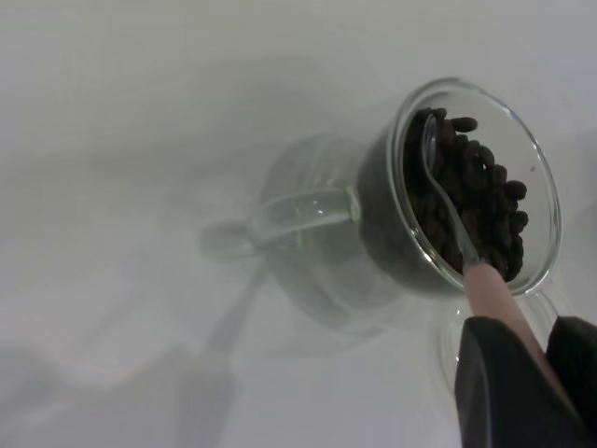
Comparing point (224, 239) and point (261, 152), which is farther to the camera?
point (261, 152)

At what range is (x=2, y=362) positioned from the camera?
194 mm

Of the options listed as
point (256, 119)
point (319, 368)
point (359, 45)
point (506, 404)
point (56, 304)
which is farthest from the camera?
point (359, 45)

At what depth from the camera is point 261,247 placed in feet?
0.84

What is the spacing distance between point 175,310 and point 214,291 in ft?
0.06

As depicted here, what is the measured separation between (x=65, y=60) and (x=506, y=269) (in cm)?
19.6

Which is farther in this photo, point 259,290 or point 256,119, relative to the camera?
point 256,119

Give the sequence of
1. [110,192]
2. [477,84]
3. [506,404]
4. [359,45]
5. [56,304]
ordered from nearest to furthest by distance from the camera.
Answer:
[506,404] → [56,304] → [110,192] → [359,45] → [477,84]

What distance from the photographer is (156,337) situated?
221mm

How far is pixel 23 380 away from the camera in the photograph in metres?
0.20

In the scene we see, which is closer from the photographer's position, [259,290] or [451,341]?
[259,290]

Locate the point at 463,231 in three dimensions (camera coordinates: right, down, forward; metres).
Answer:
(0.060, 0.000, 0.217)

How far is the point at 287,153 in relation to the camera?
0.28m

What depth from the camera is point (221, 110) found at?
266 mm

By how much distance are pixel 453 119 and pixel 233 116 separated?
10.0 centimetres

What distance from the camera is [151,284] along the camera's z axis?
0.742 feet

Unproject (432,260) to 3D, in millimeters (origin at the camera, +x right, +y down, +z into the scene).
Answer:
(44, 10, 196)

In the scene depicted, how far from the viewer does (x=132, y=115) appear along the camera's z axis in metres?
0.24

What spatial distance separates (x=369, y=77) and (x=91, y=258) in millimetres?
183

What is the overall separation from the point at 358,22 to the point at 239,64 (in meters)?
0.09

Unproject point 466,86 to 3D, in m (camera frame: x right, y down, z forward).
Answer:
(0.065, -0.058, 0.231)

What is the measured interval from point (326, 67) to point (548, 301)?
185mm

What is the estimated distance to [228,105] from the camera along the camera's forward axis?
0.27 meters
